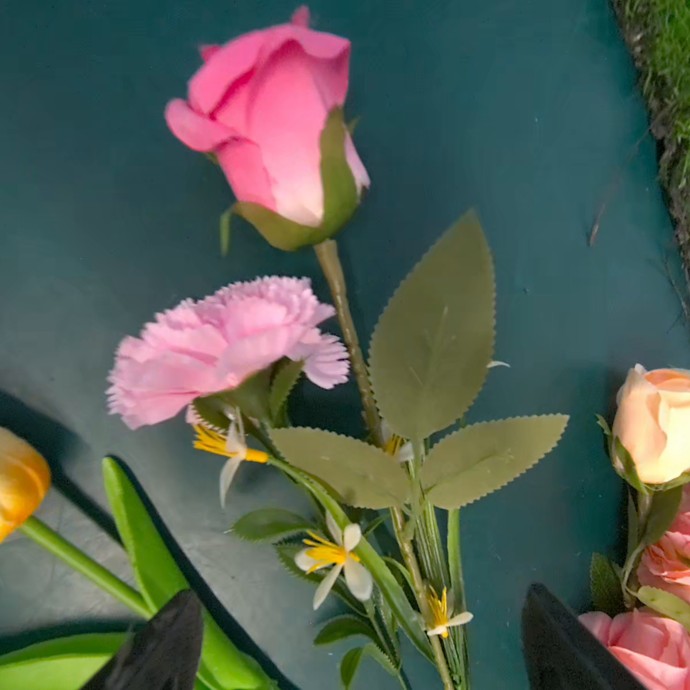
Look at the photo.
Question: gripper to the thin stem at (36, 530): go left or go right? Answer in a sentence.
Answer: The thin stem at (36, 530) lies to the gripper's left.

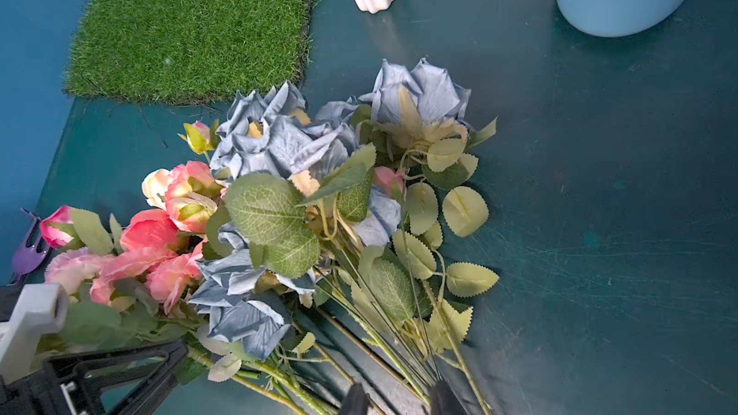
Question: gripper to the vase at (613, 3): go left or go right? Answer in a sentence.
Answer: The vase at (613, 3) lies to the gripper's right.

